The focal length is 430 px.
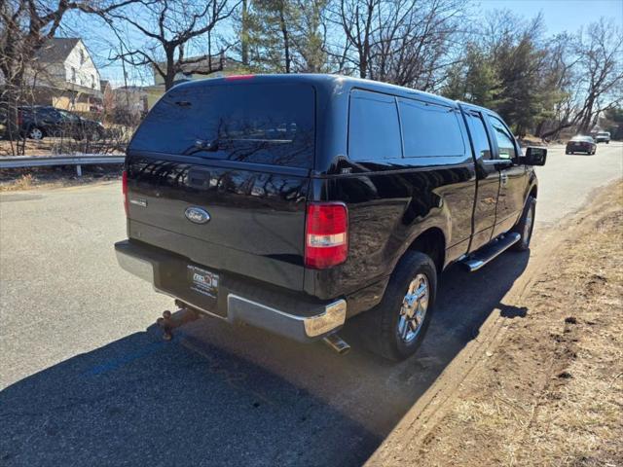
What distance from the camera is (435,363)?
3357 mm

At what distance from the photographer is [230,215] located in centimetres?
268

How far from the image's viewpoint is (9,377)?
2.88m

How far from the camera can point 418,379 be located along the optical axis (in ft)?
10.3

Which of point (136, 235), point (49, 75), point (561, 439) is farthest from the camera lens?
point (49, 75)

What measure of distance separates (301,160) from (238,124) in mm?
658

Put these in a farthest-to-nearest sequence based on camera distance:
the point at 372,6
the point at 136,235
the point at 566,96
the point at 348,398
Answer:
the point at 566,96 → the point at 372,6 → the point at 136,235 → the point at 348,398

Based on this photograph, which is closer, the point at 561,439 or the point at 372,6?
the point at 561,439

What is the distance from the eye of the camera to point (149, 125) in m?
3.36

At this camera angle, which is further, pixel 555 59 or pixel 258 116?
pixel 555 59

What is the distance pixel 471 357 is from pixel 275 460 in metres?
1.86

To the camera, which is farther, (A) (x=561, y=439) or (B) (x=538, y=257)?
(B) (x=538, y=257)

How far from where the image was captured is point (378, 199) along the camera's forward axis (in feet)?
8.84

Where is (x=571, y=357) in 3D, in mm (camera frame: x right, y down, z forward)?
(2007, 957, 3303)

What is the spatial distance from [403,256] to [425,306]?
23.8 inches

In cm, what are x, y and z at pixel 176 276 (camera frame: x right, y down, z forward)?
(-96, 31, 305)

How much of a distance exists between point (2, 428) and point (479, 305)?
13.3 ft

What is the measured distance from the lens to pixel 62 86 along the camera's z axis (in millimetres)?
14750

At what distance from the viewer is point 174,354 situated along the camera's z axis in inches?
128

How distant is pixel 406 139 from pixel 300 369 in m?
1.86

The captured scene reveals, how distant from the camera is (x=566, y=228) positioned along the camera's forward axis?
7973 millimetres

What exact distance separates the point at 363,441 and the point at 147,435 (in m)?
1.23

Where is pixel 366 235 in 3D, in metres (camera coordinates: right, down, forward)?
(0.34, 0.02, 2.65)
